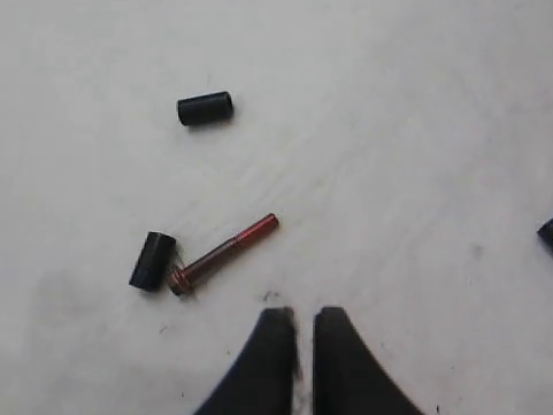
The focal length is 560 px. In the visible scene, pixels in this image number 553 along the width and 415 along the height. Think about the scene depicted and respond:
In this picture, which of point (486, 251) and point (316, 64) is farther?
point (316, 64)

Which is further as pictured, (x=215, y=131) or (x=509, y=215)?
(x=215, y=131)

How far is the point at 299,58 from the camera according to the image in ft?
1.152

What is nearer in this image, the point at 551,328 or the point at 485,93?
the point at 551,328

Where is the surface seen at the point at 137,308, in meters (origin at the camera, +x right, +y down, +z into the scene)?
(-0.080, 0.058, 0.328)

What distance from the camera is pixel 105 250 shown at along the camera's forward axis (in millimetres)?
344

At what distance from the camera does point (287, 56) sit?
353mm

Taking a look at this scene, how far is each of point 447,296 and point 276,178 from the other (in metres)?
0.116

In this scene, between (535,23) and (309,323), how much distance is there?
11.45 inches

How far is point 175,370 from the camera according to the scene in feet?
1.024

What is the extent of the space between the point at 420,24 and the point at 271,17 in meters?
0.096

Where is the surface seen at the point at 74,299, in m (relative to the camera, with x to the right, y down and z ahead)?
(-0.119, 0.054, 0.340)

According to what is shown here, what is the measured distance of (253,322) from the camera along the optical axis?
30.9 centimetres

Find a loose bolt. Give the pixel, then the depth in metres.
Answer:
(223, 252), 0.319 metres

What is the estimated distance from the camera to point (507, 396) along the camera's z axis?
268mm

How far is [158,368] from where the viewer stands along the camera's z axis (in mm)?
315

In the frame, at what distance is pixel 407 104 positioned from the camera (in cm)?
32.4

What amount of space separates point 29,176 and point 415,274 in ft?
0.832
